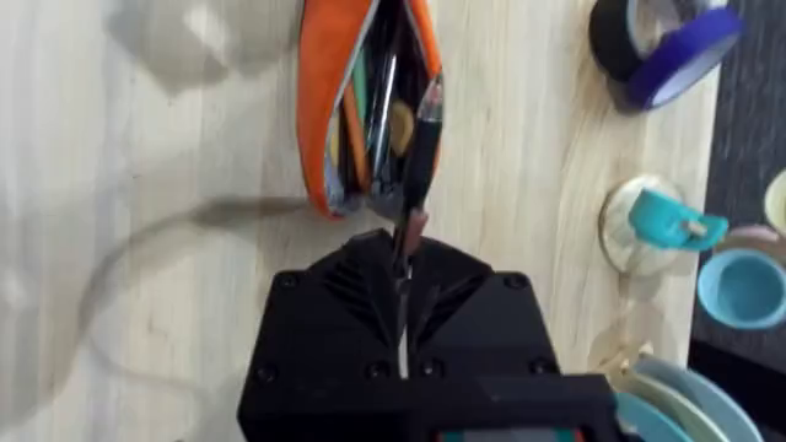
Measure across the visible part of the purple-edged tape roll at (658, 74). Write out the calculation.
Physical size ≈ 11.1 cm
Edges: (592, 50), (719, 61)
Size in pixels = √((719 - 592)² + (61 - 50)²) = 127 px
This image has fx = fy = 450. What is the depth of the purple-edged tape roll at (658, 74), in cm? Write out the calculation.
Depth = focal length · physical size / size in pixels = 450 · 11.1 / 127 = 39.3 cm
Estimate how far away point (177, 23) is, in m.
0.332
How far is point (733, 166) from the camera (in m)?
1.594
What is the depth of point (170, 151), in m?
0.337
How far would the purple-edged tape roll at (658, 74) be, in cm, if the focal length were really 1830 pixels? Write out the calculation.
Depth = focal length · physical size / size in pixels = 1830 · 11.1 / 127 = 159.9 cm
